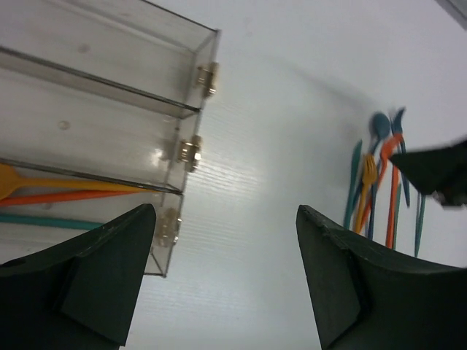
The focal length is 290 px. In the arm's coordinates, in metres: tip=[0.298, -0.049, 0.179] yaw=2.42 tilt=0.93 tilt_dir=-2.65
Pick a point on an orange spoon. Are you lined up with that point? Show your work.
Orange spoon: pixel (391, 144)
Spot straight below the gripper: (171, 192)
Gap right in the picture ~ 0.375 m
Gap up in the picture ~ 0.063 m
Picture right, in the arm's axes = (cos(yaw), sin(yaw)) = (cos(2.42), sin(2.42)) = (-0.751, 0.661)
Picture up, in the arm's axes = (-sin(yaw), cos(yaw)) = (-0.661, -0.751)
Move = gap right * picture right + gap up * picture up = 0.375 * (-0.751, 0.661) + 0.063 * (-0.661, -0.751) = (-0.323, 0.201) m
Goal = tip + move = (0.298, -0.049) + (-0.323, 0.201) = (-0.025, 0.152) m
Distance to move = sqrt((-0.323)**2 + 0.201**2) = 0.380 m
Lined up (within 0.02 m)? 0.380 >= 0.02, so no
